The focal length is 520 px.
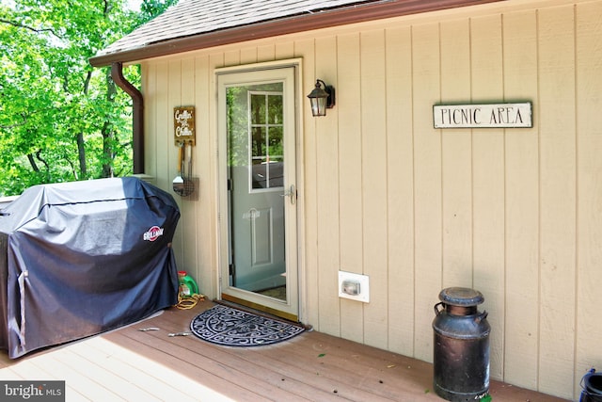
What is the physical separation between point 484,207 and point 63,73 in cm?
1052

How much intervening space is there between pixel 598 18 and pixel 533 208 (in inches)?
41.2

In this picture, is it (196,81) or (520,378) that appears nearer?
(520,378)

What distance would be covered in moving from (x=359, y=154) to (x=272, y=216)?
3.95 ft

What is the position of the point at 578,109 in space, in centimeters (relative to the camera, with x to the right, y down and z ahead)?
(149, -49, 279)

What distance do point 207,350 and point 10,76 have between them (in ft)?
30.8

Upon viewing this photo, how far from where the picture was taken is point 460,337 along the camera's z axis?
2.89m

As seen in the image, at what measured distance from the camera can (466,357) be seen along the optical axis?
2900 millimetres

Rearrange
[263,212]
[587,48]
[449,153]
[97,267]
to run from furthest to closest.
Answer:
[263,212]
[97,267]
[449,153]
[587,48]

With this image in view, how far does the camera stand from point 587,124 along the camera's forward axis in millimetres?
2775

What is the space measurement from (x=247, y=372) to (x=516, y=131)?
220 cm

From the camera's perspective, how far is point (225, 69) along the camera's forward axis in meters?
4.56

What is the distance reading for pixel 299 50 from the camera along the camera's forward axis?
13.2 ft

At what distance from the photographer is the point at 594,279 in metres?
2.79

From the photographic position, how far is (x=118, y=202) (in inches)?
166

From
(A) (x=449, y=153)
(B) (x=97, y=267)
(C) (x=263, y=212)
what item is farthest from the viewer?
(C) (x=263, y=212)

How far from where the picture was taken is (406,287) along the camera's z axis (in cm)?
351

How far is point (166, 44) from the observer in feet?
14.6

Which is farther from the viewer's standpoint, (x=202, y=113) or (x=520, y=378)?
(x=202, y=113)

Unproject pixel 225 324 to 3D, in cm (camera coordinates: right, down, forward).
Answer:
(-61, 99, 421)

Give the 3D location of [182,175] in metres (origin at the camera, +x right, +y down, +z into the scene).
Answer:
(-1.15, -0.25, 5.04)

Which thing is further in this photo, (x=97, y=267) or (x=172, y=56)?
(x=172, y=56)

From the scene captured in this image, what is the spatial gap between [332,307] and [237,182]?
1461mm
